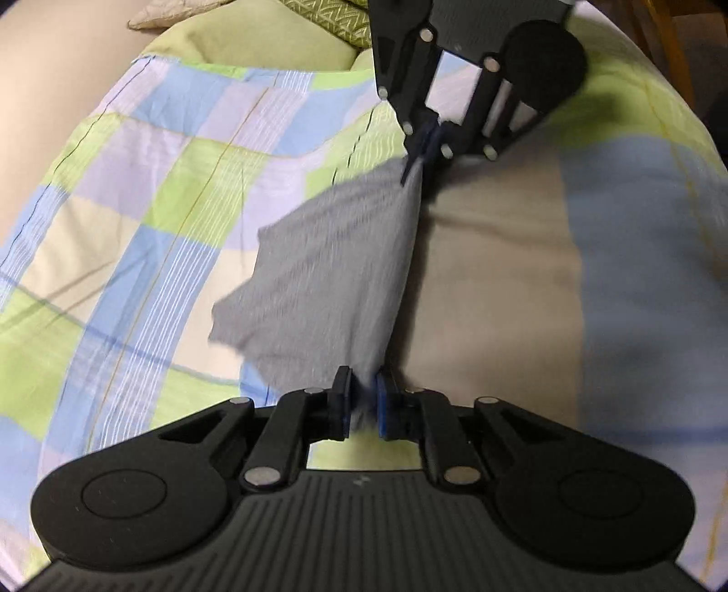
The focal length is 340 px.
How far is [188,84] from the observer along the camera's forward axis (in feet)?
1.573

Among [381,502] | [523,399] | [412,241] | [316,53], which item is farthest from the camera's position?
[316,53]

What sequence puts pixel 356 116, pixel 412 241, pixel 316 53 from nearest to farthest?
1. pixel 412 241
2. pixel 356 116
3. pixel 316 53

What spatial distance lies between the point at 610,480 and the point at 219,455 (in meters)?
0.086

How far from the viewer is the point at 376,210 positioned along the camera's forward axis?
20.7cm

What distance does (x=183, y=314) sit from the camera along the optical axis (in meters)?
0.401

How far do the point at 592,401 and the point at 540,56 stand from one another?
0.131 meters

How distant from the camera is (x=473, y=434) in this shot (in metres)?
0.084

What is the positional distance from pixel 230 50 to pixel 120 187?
41.0 centimetres

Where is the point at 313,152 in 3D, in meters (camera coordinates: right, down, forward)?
(-0.073, -0.207, 0.447)

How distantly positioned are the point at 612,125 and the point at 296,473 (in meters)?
0.194

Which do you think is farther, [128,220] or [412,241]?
[128,220]

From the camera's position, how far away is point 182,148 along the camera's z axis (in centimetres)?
46.1

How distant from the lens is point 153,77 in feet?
1.508

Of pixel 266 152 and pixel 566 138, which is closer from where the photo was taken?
pixel 566 138

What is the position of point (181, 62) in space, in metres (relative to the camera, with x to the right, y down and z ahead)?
(-0.369, -0.475, 0.482)

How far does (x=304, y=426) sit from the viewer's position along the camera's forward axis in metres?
0.083

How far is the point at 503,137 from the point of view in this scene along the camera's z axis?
0.134 m

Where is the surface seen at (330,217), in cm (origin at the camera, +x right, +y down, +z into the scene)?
(-2.5, -5.9, 24.1)

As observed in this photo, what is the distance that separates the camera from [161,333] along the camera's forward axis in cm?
38.7

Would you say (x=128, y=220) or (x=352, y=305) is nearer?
(x=352, y=305)

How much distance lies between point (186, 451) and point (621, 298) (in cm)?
13.8

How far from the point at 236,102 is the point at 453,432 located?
62.3 cm
